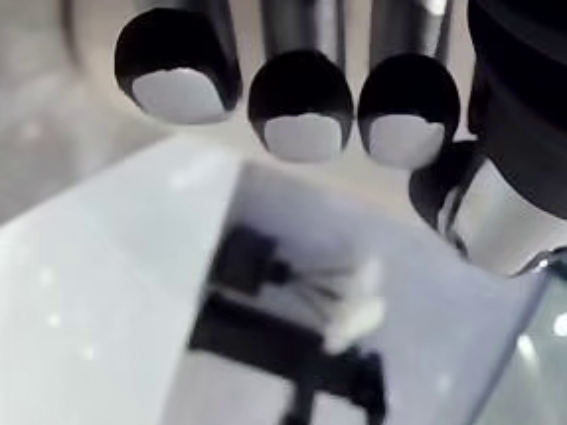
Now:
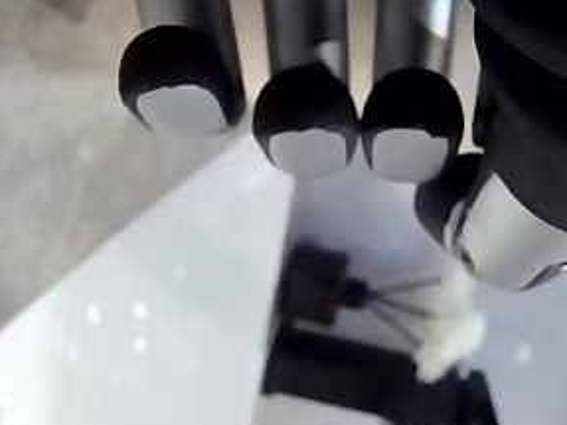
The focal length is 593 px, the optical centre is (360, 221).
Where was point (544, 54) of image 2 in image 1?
on the gripper
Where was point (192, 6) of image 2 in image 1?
on the gripper
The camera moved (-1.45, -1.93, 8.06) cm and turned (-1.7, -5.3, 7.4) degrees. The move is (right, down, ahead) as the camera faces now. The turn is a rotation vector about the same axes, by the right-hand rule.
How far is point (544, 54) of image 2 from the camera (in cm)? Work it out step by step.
Match in image 1: it moves with the camera, so can't triangulate
Estimated depth ≈ 6.0 cm
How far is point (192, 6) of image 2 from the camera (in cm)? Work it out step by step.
Match in image 1: it moves with the camera, so can't triangulate
Estimated depth ≈ 10.7 cm
